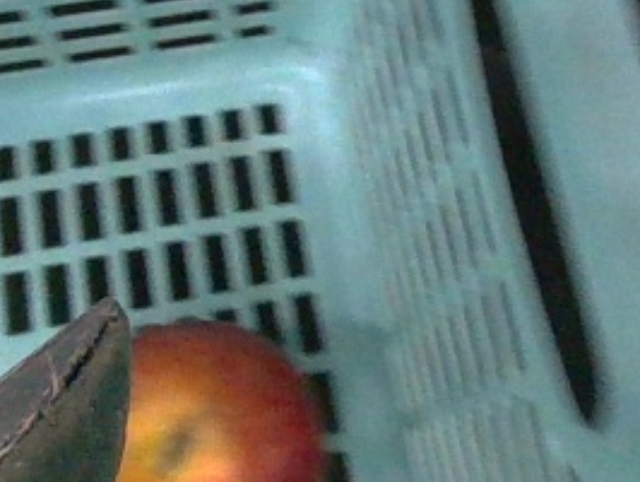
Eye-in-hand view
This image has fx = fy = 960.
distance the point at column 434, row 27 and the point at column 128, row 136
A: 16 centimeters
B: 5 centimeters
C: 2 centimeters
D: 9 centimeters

A

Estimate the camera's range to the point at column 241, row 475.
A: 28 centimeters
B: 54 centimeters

A

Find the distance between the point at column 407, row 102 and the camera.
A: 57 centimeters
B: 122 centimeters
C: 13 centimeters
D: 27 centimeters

D

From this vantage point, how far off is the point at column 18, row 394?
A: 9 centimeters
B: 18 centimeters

A

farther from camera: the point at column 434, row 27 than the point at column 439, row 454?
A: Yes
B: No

B

